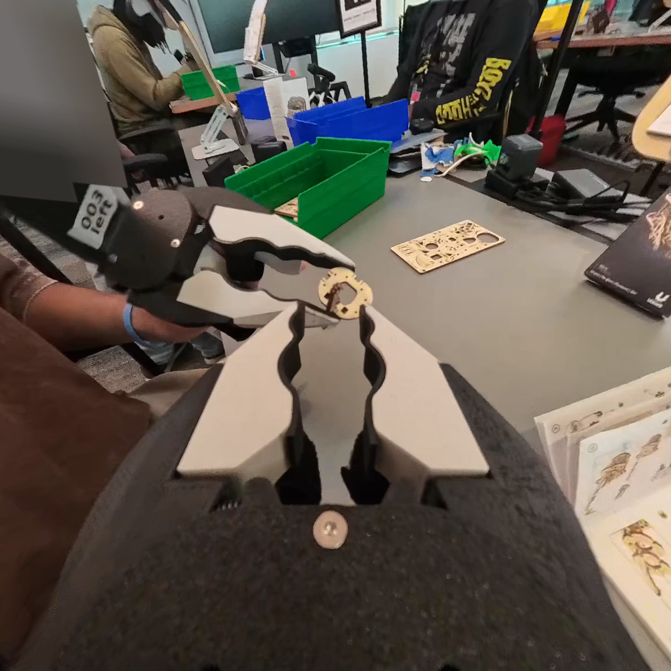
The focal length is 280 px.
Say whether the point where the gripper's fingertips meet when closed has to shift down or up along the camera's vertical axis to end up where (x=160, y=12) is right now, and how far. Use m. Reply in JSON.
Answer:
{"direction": "up", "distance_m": 1.617}

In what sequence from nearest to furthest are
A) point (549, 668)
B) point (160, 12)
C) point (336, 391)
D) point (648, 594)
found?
point (549, 668) → point (648, 594) → point (336, 391) → point (160, 12)

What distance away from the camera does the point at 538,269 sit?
41.1 centimetres

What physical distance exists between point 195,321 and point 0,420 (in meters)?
0.147

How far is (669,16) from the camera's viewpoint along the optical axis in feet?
4.919

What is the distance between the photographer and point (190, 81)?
1.431 m

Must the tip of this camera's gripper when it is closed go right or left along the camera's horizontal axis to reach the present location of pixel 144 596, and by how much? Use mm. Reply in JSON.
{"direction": "left", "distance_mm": 28}

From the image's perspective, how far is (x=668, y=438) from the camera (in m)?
0.194

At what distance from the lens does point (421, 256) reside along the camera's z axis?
1.519 feet

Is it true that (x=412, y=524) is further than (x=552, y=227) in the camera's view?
No

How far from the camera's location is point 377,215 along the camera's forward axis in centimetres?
58.7

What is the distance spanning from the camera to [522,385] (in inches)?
11.51

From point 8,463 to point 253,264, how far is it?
19.9 cm

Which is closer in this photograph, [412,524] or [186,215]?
[412,524]

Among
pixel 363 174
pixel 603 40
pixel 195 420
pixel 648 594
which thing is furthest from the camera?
pixel 603 40

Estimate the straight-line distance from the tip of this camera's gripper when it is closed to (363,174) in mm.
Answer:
504

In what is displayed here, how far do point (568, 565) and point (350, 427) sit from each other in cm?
24.5

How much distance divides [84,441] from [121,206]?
0.188m

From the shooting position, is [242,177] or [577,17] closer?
[242,177]

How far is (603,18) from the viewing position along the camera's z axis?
175.3cm

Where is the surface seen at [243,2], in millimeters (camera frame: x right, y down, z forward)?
(-852, -3081, 2606)

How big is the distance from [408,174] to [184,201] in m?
0.686

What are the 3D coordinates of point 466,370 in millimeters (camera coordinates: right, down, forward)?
(145, 39, 312)

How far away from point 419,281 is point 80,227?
1.255ft

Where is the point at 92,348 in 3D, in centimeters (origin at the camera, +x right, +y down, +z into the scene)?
(-27.5, 1.5, 31.8)

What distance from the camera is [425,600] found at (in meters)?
0.042

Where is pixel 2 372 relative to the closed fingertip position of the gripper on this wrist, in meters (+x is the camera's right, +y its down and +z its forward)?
(-0.230, 0.041, 0.043)
